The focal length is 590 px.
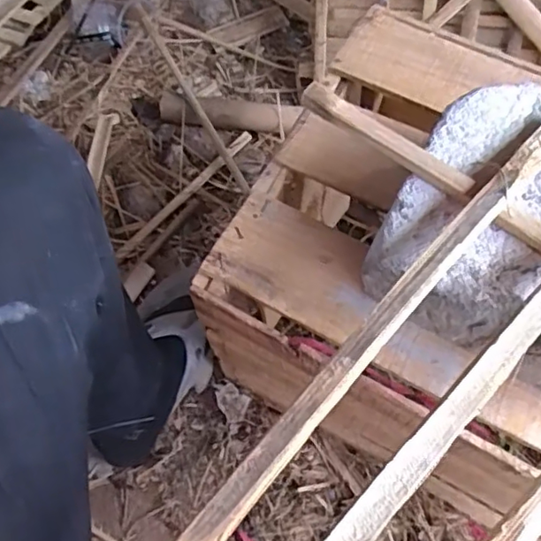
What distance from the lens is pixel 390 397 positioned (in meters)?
0.47

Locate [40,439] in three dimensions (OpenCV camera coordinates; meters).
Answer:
(-0.141, 0.103, 0.369)

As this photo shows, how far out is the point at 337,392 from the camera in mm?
335

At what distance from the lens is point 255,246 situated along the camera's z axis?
509 mm

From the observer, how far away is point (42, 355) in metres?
0.36

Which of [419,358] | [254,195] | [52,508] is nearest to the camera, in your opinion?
[52,508]

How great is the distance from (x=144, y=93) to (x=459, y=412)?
2.682 ft

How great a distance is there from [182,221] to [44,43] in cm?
41.8

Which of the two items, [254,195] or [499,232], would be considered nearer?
[499,232]

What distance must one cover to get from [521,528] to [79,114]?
0.84 meters

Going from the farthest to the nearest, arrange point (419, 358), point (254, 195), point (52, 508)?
point (254, 195) → point (419, 358) → point (52, 508)

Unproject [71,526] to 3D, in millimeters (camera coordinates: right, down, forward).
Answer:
(-126, 161, 382)

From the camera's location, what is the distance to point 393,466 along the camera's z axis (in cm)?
30.4

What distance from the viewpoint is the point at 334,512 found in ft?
2.40

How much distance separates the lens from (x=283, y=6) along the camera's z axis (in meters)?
1.06

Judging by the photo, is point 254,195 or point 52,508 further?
point 254,195

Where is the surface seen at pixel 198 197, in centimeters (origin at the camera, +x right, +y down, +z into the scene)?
(-11.1, -11.4, 90.9)

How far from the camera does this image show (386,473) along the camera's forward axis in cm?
30.3

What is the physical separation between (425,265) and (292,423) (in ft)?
0.42

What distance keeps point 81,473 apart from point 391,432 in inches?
16.91

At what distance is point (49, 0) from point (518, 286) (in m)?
0.98

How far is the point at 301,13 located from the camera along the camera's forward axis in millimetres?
1059
